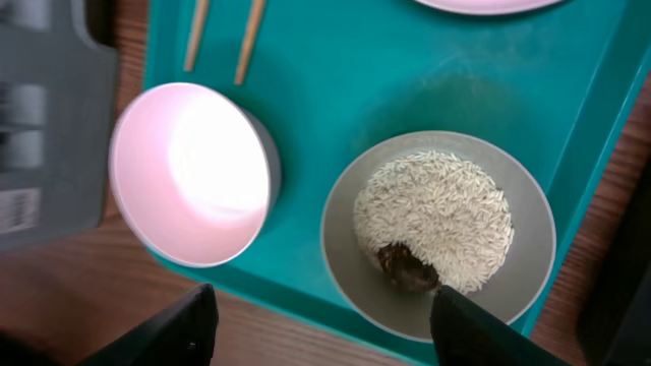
Since the teal tray located at x=373, y=70 won't move, the pinkish bowl located at x=195, y=163 must go to the right in the image to meet it.
With the thin wooden chopstick located at x=247, y=42 as the reference, the teal tray located at x=373, y=70 lies to the right in the picture.
The teal tray located at x=373, y=70 is the target; the vertical direction the pinkish bowl located at x=195, y=163 needs to travel in the image is up.
